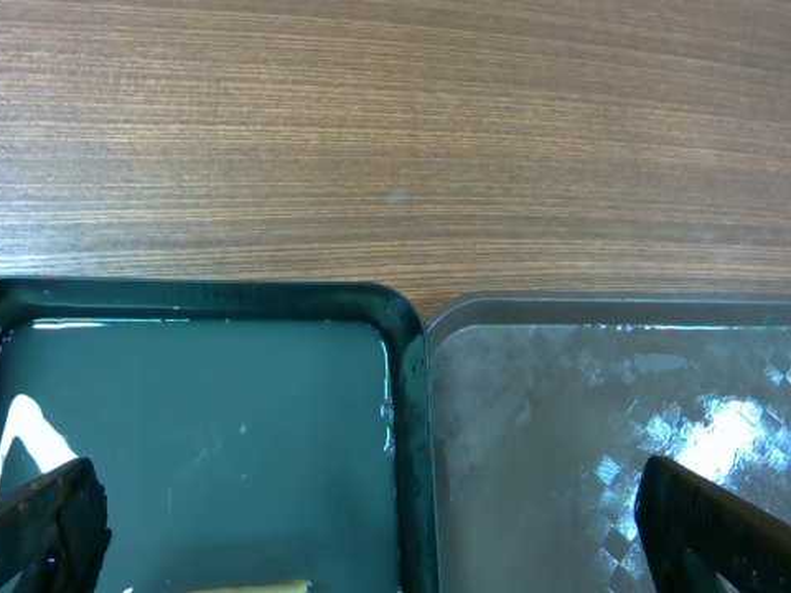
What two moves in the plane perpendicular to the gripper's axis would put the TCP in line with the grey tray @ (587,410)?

0.110 m to the right / 0.100 m down

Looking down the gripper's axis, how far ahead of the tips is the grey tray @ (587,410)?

0.149 m

